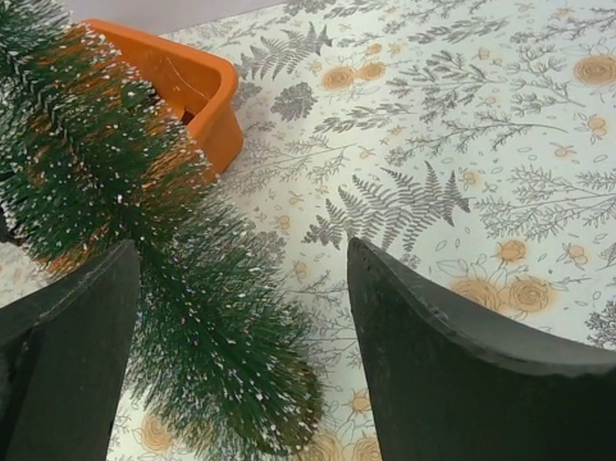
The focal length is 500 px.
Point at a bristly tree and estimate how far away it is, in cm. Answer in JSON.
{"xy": [91, 165], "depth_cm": 23.9}
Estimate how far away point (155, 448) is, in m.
0.438
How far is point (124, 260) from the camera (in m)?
0.132
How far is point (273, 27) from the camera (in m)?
0.720
